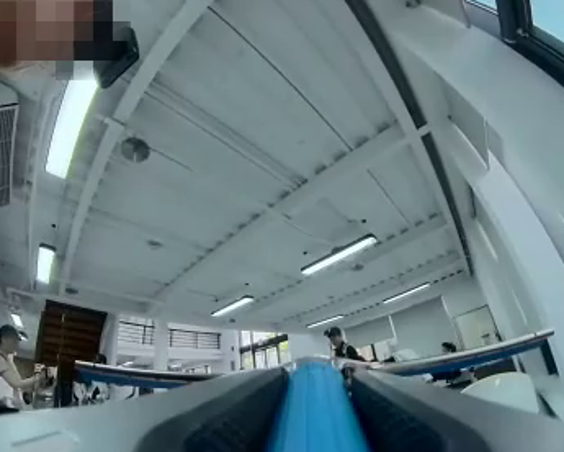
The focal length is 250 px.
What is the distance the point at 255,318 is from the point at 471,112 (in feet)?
13.733

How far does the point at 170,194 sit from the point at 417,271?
3875 millimetres

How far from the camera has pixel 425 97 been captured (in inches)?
57.09

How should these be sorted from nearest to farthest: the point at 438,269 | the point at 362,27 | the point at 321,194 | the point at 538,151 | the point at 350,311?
the point at 538,151, the point at 362,27, the point at 321,194, the point at 438,269, the point at 350,311

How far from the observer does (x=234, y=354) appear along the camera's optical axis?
13.238 feet

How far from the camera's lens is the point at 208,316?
13.454 ft

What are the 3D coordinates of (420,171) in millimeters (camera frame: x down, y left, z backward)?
(-622, -1479, -2394)

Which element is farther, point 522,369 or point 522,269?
point 522,369

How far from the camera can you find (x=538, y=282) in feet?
2.713

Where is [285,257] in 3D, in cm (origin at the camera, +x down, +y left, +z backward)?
(45.7, -4.3, -354.4)

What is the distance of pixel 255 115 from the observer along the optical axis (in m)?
1.871

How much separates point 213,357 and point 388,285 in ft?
11.062

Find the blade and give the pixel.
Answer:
(461, 361)

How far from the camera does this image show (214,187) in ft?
7.949

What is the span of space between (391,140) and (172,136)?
1815 mm

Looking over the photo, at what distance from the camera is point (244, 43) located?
1432 mm

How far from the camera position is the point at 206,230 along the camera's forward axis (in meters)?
2.954

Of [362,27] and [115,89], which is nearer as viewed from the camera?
[362,27]
